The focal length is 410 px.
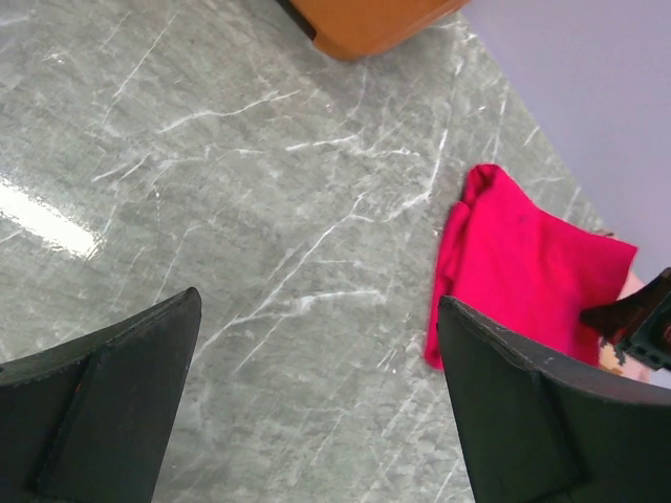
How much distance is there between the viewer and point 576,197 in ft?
2.225

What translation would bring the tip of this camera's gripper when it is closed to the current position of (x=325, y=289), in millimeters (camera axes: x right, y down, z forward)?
(-1, 13, 207)

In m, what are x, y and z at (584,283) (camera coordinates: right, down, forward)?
(0.326, 0.038, 0.530)

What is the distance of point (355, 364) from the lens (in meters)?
0.369

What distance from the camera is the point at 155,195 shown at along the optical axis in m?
0.279

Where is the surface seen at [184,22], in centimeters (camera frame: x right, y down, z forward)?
(-11.1, -17.2, 30.2)

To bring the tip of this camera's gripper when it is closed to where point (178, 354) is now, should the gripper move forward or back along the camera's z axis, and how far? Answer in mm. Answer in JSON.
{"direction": "back", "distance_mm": 20}

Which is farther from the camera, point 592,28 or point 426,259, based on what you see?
point 592,28

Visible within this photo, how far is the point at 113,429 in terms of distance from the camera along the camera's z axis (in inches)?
3.65

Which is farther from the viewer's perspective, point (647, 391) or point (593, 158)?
point (593, 158)

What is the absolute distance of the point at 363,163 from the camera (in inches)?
15.64

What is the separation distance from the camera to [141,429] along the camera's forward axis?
105 millimetres

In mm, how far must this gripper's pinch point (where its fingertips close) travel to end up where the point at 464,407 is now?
60

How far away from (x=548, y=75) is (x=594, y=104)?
78mm

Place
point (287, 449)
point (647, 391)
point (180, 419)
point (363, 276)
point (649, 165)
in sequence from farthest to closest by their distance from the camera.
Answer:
point (649, 165) → point (363, 276) → point (287, 449) → point (180, 419) → point (647, 391)

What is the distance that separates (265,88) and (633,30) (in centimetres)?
44.6

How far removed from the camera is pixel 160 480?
0.264m

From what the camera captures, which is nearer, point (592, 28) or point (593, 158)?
point (592, 28)

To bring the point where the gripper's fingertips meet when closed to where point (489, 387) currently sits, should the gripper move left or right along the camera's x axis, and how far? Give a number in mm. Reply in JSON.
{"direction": "right", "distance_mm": 43}

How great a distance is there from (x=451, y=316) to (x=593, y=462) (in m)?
0.072

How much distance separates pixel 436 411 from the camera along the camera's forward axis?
0.426 meters

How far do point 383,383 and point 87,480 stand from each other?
0.326 metres

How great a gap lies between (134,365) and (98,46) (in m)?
0.254

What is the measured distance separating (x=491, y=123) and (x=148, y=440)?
1.814 ft

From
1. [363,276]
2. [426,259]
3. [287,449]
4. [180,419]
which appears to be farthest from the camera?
[426,259]

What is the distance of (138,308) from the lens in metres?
0.266

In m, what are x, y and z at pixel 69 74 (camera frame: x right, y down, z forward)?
(-0.166, -0.113, 0.255)
